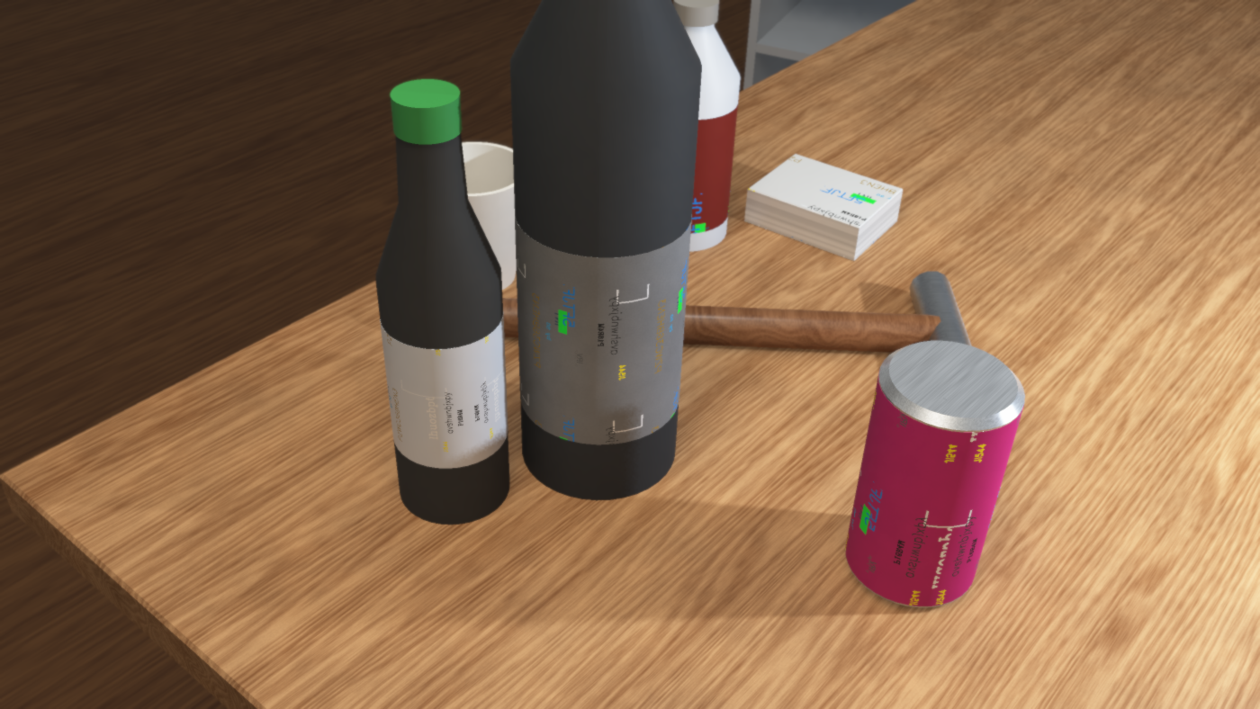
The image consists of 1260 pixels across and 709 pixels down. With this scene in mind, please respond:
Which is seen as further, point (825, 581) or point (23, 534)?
point (23, 534)

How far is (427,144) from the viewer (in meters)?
0.520

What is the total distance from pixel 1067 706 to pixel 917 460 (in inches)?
5.33

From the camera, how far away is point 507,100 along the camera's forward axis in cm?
256.9

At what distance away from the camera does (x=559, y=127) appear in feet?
1.729

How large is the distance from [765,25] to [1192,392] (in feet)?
3.566

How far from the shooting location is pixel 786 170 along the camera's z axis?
0.908m

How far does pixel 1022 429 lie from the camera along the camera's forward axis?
0.713 metres

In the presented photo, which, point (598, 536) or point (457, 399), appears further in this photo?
point (598, 536)

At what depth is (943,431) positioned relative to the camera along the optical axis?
0.527 meters

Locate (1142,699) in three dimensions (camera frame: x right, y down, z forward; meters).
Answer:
(0.238, 0.160, 0.557)

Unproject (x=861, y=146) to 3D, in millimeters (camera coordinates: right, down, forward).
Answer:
(195, -175, 1009)

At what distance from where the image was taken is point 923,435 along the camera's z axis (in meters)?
0.533

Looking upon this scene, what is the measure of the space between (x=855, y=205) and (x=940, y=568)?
35.9 cm

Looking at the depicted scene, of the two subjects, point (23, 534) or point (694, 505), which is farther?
point (23, 534)

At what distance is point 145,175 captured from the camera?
2.254m

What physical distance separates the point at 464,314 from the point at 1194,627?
38.9 cm
